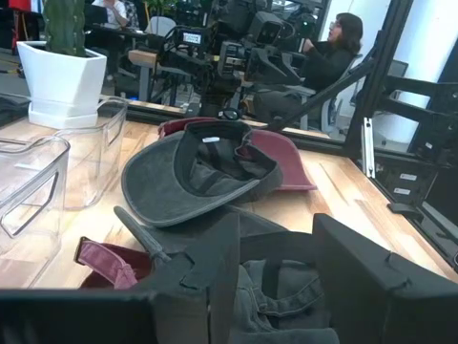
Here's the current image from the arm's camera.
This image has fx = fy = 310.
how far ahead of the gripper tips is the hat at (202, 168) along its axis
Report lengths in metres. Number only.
0.36
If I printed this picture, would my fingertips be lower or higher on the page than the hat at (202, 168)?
lower
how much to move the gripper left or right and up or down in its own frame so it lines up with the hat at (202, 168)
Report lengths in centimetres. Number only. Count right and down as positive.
(-9, 10)
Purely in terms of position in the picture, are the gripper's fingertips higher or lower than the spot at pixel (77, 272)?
higher
